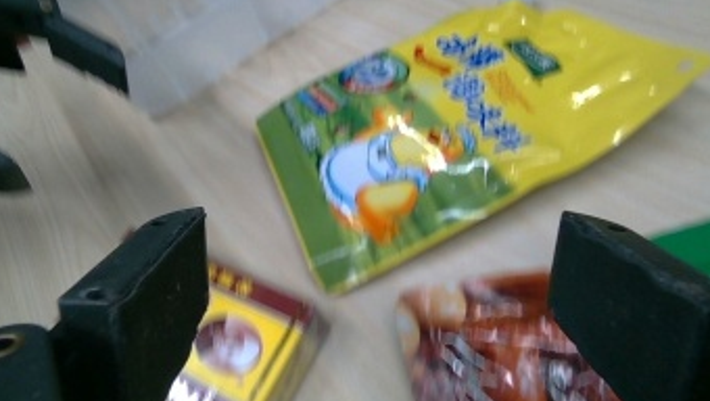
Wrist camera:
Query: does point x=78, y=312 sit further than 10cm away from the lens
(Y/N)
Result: N.
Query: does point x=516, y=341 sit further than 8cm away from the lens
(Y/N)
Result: Y.
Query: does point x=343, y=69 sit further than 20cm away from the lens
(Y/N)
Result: Y.
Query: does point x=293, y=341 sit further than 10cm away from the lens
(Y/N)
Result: Y.
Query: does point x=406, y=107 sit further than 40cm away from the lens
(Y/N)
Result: N.
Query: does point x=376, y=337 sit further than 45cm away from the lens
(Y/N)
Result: N.
